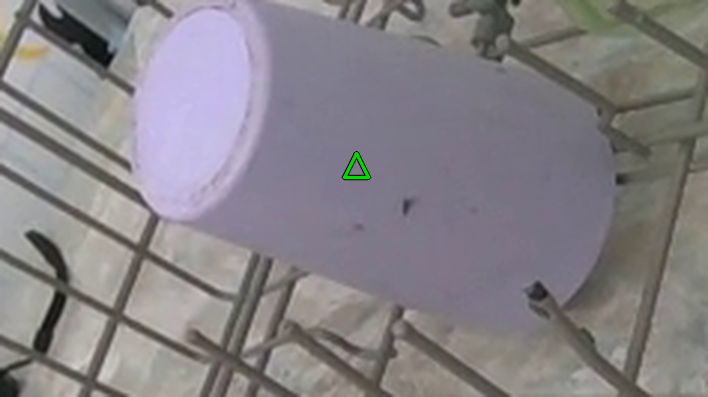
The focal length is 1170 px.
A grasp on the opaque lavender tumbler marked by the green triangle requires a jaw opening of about 68mm.
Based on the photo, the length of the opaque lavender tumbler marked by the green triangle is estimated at 145mm.
